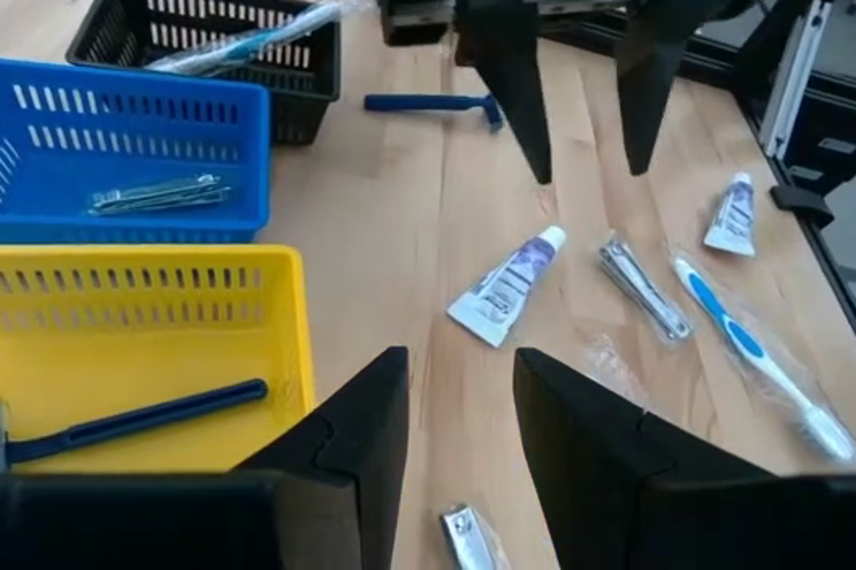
range to the black bin at (144, 23) from gripper tips: 39cm
measured fingertip distance to the tube at (485, 310): 21cm
lateral correction for the blue bin at (47, 133): left
